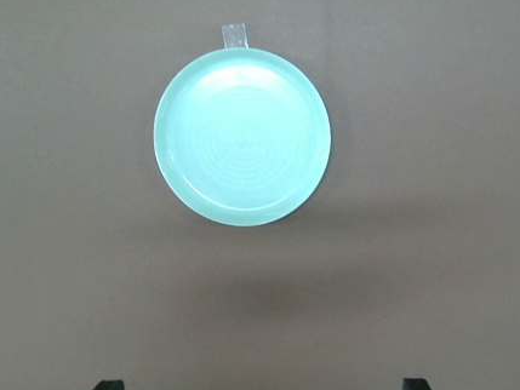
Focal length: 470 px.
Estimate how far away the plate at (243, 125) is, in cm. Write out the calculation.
Physical size: about 18.8 cm
Edges: (242, 47), (242, 225)
Apparent size = 225 - 47 = 178 px
Depth = focal length * physical size / apparent size = 470 * 18.8 / 178 = 49.6 cm
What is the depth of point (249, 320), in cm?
54.3
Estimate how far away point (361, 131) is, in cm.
50.0
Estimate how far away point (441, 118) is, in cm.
49.6
